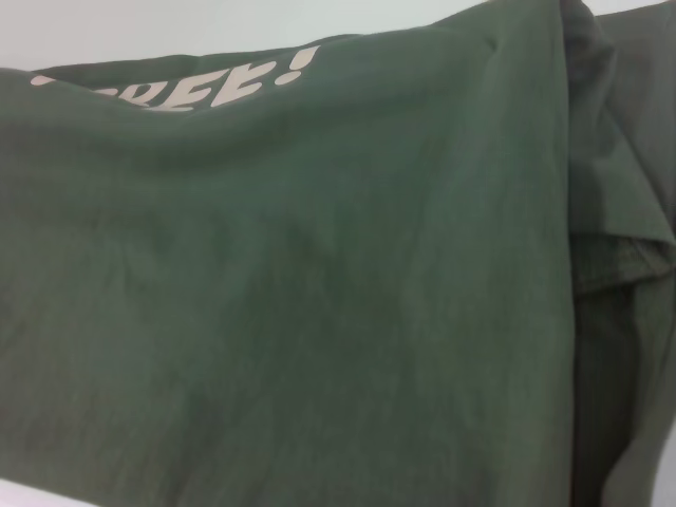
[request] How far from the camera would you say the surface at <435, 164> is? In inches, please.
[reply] Around 9.9 in.
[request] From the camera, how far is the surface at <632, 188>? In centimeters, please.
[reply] Around 23.5 cm.
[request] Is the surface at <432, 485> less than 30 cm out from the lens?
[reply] Yes.
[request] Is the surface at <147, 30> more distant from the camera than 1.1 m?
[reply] No.
